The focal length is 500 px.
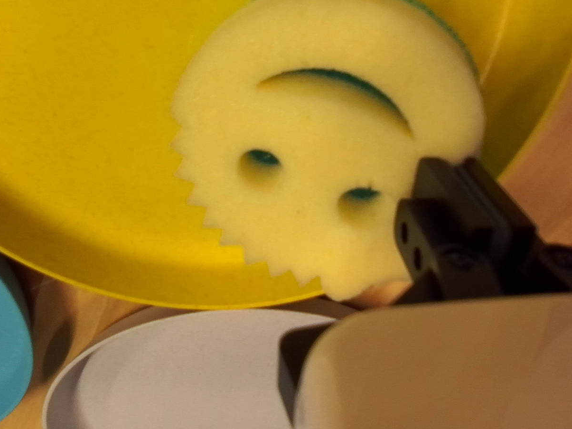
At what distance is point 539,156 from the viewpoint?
0.742ft

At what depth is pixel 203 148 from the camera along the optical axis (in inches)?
6.53

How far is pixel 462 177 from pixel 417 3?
0.172ft

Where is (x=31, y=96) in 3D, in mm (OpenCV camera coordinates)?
(-99, -46, 187)

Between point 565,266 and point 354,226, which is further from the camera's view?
point 354,226

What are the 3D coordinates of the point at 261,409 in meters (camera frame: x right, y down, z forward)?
(-0.017, 0.128, 0.334)

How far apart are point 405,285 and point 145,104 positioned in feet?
0.530

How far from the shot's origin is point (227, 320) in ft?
0.909

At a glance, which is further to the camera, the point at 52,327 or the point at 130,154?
the point at 52,327

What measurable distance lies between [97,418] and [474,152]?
29.8cm

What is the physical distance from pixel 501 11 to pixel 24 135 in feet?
0.611

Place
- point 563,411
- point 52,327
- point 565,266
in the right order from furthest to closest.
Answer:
1. point 52,327
2. point 565,266
3. point 563,411

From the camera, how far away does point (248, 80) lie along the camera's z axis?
0.150 metres

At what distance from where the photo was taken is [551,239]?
10.09 inches

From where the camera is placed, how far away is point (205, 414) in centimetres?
33.5

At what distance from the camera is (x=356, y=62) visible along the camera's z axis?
14.2 cm

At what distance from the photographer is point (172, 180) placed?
217 mm

